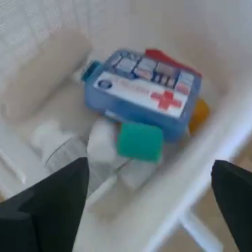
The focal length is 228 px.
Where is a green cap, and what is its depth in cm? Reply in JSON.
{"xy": [138, 141], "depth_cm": 30.5}
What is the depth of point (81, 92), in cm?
41.8
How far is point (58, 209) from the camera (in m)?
0.072
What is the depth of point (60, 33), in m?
0.341
